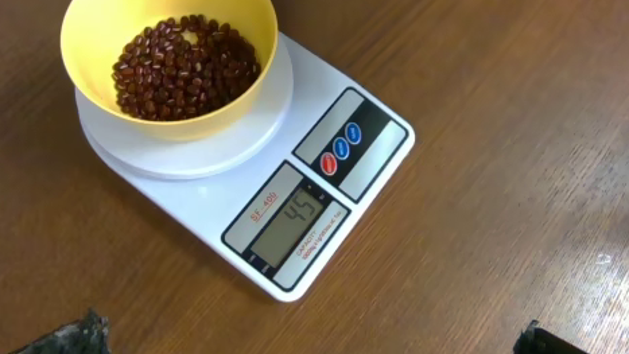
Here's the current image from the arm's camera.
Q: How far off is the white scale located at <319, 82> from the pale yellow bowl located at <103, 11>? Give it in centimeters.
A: Around 14.4 cm
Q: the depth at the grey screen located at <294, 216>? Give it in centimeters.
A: Around 28.3 cm
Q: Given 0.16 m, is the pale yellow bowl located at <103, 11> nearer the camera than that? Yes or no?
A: No
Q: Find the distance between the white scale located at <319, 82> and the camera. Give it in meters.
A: Around 0.315 m
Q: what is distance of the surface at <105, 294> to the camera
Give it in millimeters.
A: Around 277 mm
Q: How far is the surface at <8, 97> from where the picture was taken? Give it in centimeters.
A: Around 32.4 cm
